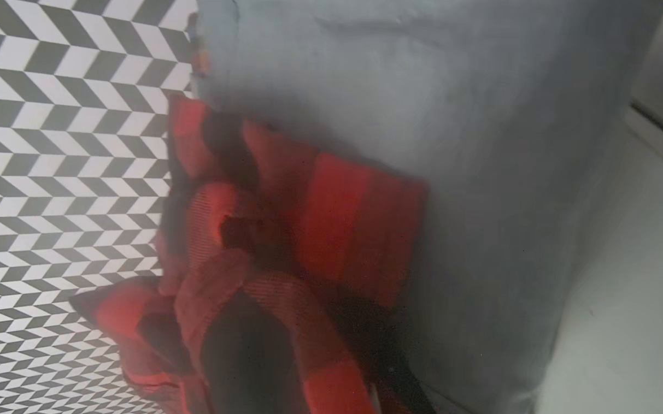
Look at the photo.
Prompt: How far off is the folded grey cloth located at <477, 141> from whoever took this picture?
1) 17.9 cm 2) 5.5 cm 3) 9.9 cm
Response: 3)

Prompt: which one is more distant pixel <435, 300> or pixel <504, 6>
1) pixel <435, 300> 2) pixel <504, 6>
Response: 1)

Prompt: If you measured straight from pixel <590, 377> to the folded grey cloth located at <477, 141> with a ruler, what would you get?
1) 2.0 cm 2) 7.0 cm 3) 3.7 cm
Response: 2)

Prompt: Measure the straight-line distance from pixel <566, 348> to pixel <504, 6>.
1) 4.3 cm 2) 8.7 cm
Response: 2)

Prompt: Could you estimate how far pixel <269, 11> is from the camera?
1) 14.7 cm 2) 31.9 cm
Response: 1)

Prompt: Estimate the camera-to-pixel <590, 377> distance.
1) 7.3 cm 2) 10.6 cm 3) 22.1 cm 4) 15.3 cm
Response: 2)

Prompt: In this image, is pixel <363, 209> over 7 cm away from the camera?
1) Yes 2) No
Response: 1)

